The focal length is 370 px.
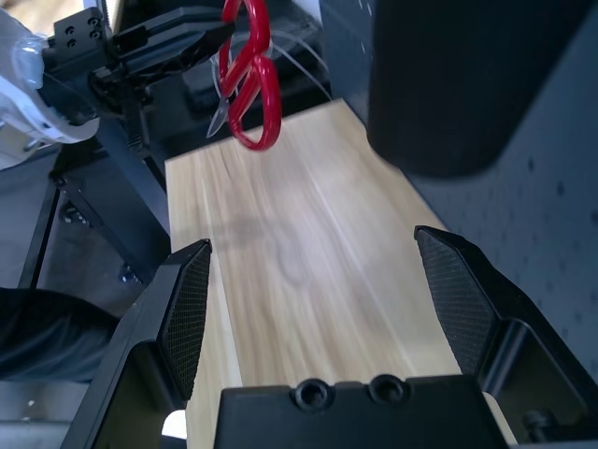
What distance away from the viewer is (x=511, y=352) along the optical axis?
0.272 feet

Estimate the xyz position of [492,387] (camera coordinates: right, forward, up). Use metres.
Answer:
(0.048, 0.089, -0.040)

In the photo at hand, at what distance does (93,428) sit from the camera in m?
0.064

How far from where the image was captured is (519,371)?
0.081 m

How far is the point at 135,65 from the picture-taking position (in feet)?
0.820

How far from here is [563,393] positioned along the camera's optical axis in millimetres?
68

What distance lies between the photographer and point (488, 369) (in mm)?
87

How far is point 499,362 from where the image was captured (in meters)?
0.085

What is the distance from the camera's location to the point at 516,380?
0.083m

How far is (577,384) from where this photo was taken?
6.6 centimetres
